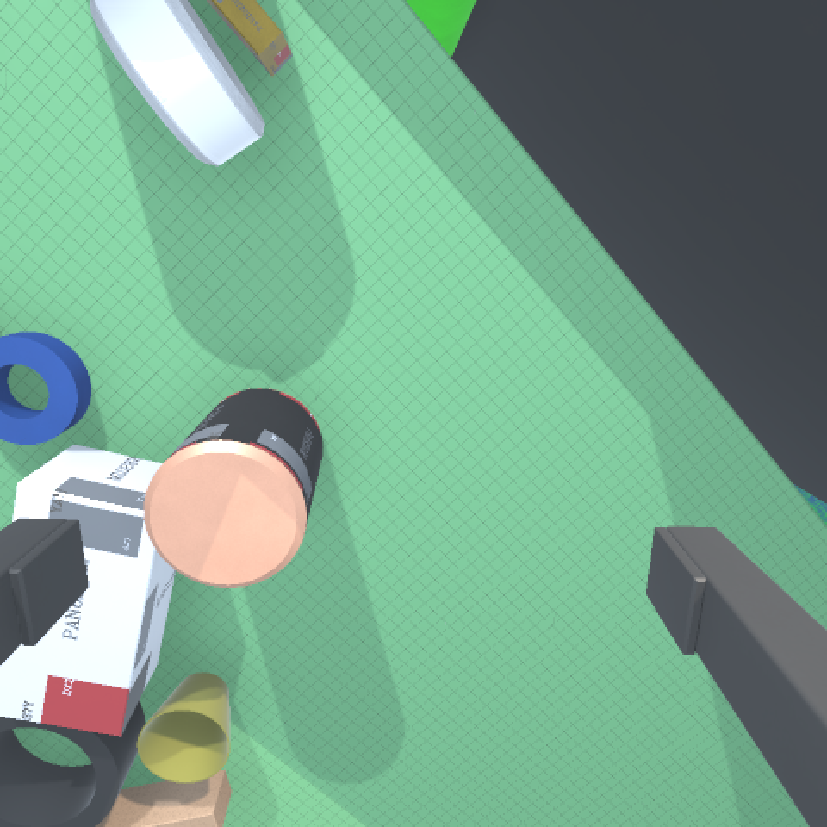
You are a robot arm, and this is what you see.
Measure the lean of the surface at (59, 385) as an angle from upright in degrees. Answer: About 90°.
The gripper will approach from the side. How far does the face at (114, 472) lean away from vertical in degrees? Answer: About 0°.
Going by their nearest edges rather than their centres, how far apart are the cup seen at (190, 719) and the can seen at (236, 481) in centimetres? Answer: About 12.3 cm.
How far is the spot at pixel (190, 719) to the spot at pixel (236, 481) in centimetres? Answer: About 24.9 cm.
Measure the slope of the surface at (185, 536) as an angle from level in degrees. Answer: About 0°.
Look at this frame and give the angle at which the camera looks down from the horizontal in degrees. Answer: About 74°.
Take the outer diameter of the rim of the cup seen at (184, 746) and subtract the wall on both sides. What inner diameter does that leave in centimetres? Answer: About 5.4 cm.
